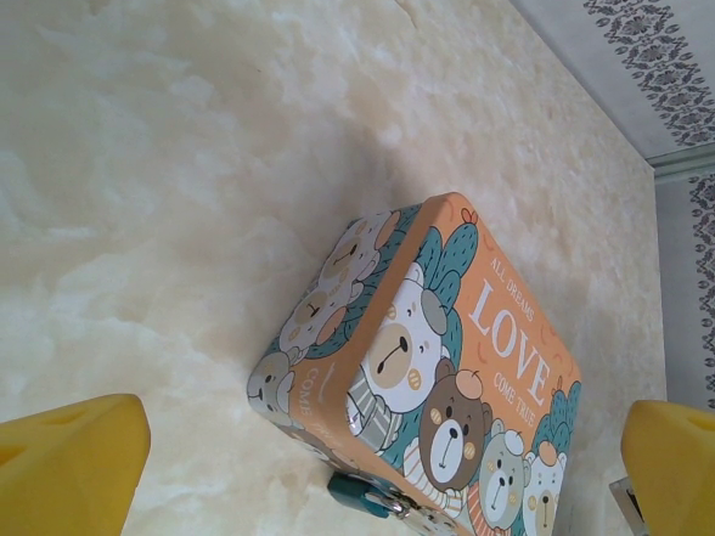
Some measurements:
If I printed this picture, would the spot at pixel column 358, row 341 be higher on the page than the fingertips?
yes

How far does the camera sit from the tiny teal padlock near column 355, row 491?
236 millimetres

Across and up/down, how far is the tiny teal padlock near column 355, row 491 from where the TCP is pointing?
14 millimetres left, 140 millimetres down

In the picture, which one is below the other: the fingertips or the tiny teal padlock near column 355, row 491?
the tiny teal padlock near column 355, row 491

